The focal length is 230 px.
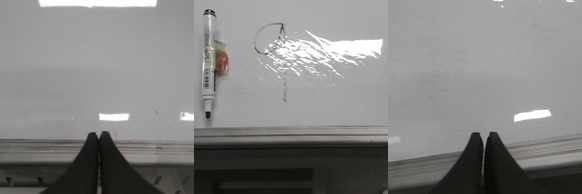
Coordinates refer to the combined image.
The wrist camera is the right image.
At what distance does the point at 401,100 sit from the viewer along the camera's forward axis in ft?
0.598

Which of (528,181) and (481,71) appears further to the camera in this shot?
(481,71)

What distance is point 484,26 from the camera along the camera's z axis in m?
0.190

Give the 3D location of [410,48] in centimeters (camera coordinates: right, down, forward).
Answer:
(-6.0, -3.9, 18.2)

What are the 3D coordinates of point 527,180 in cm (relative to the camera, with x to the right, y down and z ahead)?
(1.4, 2.7, 7.5)

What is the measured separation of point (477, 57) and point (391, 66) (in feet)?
0.234

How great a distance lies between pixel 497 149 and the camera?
95mm

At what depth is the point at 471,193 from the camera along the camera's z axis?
6.6 cm

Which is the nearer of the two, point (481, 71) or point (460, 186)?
point (460, 186)

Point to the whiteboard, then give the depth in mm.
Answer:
[474, 51], 180 mm

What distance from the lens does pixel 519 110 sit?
177 mm

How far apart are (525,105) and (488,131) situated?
0.035 m

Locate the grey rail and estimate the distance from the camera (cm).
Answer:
(557, 144), 17.4 cm

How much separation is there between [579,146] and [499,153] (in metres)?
0.104

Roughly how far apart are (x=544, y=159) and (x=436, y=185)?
0.117 metres

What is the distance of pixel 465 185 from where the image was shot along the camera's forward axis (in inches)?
2.76

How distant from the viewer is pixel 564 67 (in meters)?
0.185

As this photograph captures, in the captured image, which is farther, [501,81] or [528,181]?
[501,81]

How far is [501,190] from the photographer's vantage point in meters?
0.068
